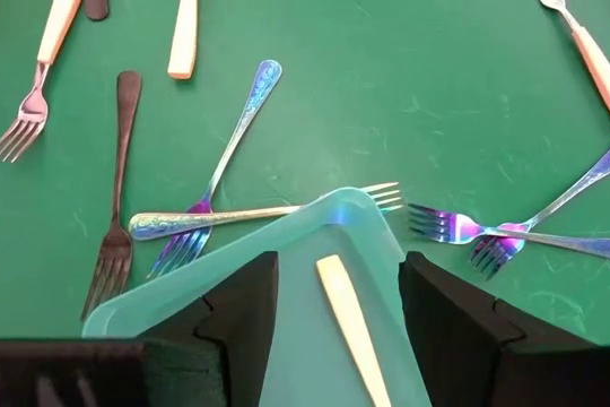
Operator: Ranked by vertical place in the image, with rank 1 nearest the top edge, which of the dark grey fork seen at (120,182) or the cream handle seen at (347,311) has the higher-numbered rank?
Robot: the cream handle
Operator: For someone behind the camera facing the same way, is the dark grey fork seen at (120,182) on their right-hand side?
Robot: no
Operator: If you reflected this image in a mirror held along its side edge, would the reflection show the dark grey fork seen at (120,182) to the right or left of the cream handle seen at (347,311)?
Robot: right
